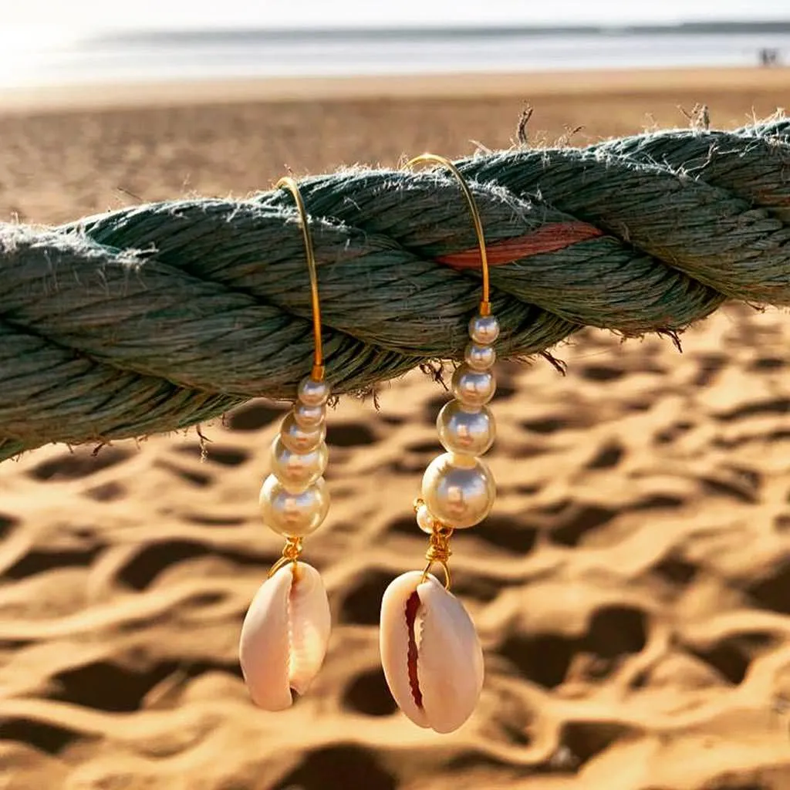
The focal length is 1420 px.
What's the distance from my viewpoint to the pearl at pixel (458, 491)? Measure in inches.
Maybe 7 in.

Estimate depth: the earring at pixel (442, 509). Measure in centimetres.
Maybe 18 cm.

